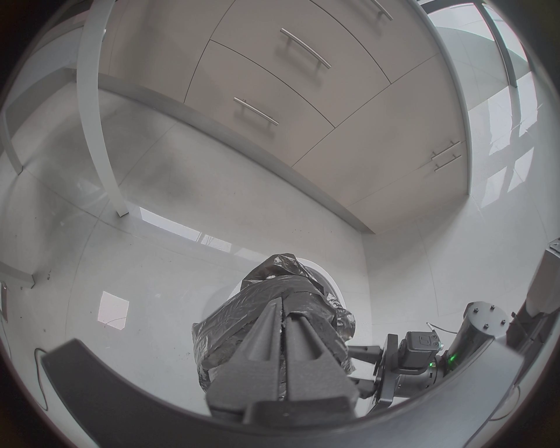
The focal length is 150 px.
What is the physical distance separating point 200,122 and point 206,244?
0.465 m

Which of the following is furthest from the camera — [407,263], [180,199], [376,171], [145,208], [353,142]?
[407,263]

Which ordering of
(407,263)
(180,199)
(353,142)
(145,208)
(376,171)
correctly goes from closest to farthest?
(145,208) < (180,199) < (353,142) < (376,171) < (407,263)

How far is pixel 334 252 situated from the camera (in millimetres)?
740

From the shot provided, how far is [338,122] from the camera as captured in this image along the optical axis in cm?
40.1

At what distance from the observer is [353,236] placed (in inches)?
37.72

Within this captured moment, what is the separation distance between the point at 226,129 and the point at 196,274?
20.08 inches

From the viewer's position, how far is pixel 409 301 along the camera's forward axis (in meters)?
0.615

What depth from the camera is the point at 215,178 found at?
0.475 metres

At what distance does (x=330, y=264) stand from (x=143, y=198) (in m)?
0.748

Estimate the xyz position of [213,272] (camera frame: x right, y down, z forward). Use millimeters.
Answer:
(-174, 126, 363)

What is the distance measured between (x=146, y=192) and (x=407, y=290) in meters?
1.221

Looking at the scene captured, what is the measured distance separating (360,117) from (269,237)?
1.630ft

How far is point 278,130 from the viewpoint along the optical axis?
0.448m

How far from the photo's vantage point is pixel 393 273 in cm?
75.9

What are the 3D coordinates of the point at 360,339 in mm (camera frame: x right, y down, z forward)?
(436, 621, 627)

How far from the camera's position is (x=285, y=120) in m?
0.419

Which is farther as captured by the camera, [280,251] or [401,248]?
[401,248]

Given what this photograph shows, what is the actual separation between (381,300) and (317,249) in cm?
58.5

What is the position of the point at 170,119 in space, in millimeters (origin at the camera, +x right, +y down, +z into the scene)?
(-425, -408, 432)

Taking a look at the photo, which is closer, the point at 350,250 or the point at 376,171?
the point at 376,171

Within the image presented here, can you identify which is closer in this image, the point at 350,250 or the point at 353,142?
the point at 353,142

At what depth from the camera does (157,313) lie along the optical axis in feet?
0.792
